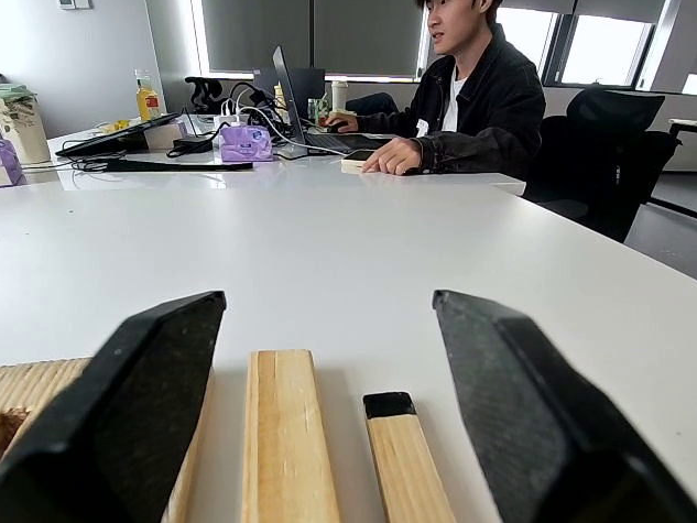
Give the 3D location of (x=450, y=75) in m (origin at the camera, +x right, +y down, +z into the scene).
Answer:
(0.287, -0.521, 0.978)

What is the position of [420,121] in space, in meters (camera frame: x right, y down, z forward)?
(0.219, -0.427, 1.057)

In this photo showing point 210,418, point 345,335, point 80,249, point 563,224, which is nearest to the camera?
point 210,418

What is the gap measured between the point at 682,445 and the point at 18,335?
14.97 inches

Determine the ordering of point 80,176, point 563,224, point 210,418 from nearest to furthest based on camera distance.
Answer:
point 210,418 < point 563,224 < point 80,176

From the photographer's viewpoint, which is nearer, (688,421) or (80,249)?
(688,421)

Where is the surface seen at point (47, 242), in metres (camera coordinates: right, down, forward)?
(-0.304, -0.019, 0.333)

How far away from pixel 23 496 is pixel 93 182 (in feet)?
2.151

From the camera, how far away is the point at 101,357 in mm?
60

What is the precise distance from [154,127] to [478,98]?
2.616 feet

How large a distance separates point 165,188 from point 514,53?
0.844 metres

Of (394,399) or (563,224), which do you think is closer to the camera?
(394,399)

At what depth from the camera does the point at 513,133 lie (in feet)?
2.583

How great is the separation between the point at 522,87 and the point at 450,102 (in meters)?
0.194

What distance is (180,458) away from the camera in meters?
0.070

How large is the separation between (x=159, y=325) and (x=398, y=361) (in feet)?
0.506

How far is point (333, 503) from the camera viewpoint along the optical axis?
0.110 meters

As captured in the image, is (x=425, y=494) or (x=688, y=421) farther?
(x=688, y=421)

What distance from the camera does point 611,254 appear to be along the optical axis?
35.3cm

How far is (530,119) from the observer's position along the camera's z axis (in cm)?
79.9

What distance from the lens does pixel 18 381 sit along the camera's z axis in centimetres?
13.6

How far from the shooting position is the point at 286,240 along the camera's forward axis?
355mm

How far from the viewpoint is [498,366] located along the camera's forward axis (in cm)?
6.6
